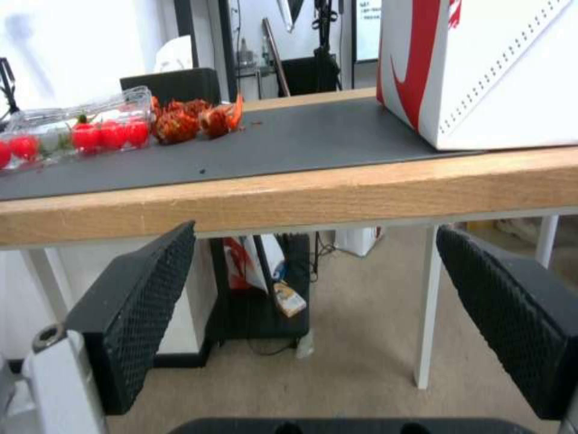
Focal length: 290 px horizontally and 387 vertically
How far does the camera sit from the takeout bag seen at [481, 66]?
19.5 centimeters.

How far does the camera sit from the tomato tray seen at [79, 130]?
35.5 centimeters.

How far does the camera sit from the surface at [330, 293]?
143.7 centimeters.

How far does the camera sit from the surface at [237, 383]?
108.8 centimeters.

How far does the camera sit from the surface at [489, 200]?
18.8 centimeters.

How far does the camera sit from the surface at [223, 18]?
126.2 centimeters.

